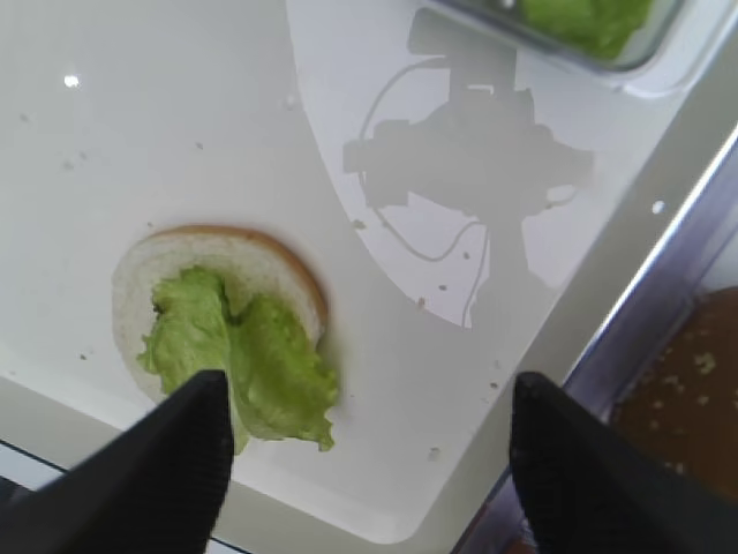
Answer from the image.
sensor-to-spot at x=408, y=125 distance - 192 millimeters.
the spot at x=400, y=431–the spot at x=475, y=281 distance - 76 millimeters.
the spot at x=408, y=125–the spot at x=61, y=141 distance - 133 millimeters.
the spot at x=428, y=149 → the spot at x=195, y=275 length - 97 millimeters.
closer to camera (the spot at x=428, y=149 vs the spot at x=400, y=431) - The spot at x=428, y=149.
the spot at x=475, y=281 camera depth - 209 millimeters.
